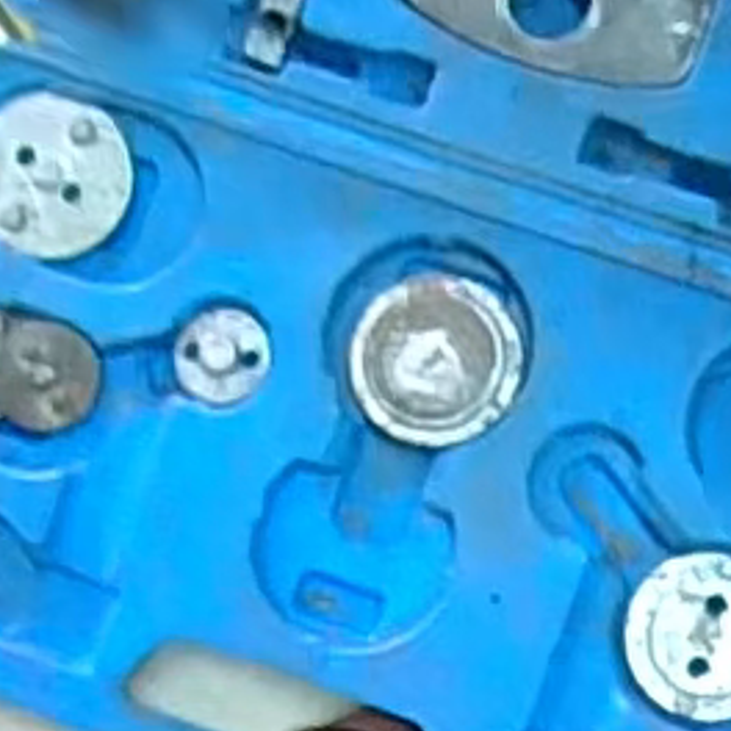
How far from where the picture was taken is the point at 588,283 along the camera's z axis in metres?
0.480

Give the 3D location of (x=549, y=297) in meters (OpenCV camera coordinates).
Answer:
(0.056, -0.021, 0.482)

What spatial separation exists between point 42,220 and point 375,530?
5.79 inches

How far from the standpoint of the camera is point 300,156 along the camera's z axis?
0.504 meters

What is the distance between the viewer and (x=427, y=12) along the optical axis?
497mm

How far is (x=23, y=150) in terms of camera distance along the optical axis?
0.530 m

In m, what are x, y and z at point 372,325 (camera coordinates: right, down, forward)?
(0.002, -0.012, 0.493)

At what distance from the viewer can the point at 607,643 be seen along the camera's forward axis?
47.0 cm

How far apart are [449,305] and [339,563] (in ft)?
0.288

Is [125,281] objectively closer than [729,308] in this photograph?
No

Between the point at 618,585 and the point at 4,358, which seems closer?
the point at 618,585

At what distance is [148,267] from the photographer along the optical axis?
51.7cm

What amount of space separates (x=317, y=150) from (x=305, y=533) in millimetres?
119

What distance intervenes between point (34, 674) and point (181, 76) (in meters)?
0.194

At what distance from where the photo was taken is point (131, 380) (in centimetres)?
51.3

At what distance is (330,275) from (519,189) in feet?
0.212

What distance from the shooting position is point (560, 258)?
48.1cm

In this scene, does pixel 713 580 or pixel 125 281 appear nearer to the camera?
pixel 713 580

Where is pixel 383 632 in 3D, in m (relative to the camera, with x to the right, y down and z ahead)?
(0.005, 0.082, 0.481)

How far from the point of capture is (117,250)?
52.1 centimetres

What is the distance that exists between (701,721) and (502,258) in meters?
0.153
